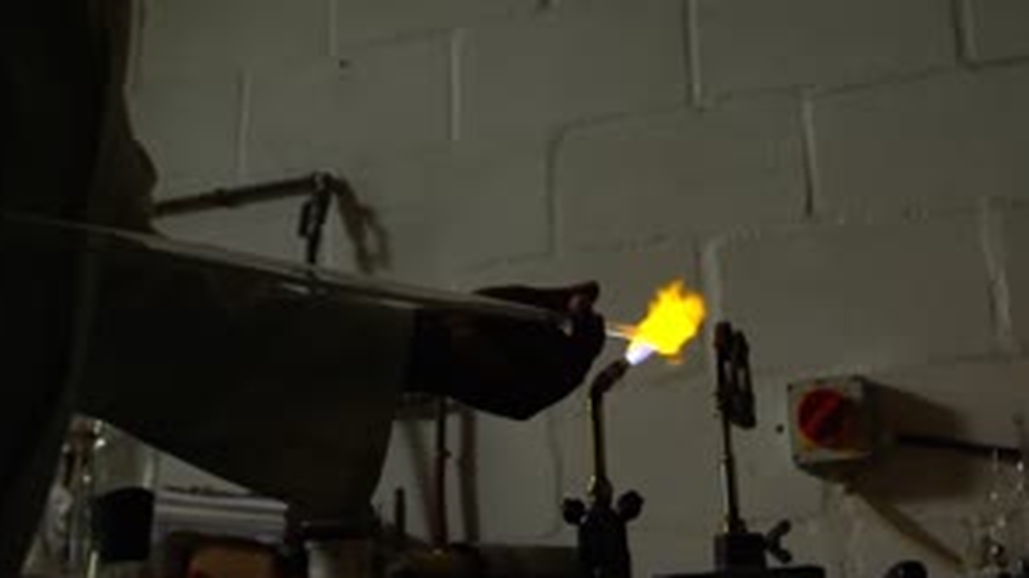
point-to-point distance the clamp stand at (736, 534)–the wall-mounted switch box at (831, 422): 0.49 metres
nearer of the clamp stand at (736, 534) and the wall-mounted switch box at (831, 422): The clamp stand
